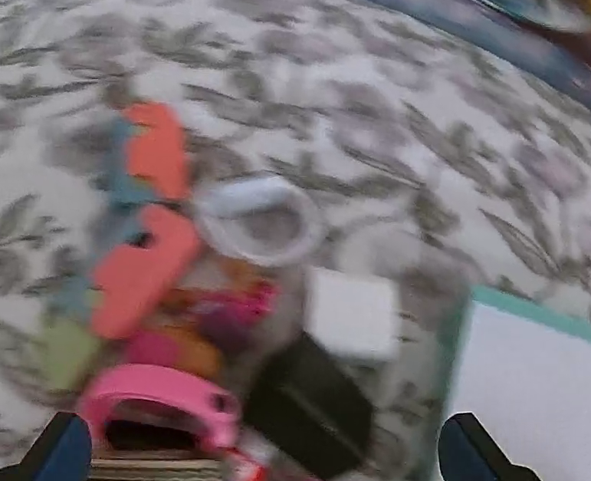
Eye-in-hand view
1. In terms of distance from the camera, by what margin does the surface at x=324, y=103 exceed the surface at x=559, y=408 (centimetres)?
7.9 centimeters
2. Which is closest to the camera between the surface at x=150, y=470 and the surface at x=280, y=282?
The surface at x=150, y=470
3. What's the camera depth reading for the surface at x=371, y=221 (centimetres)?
26.7 centimeters
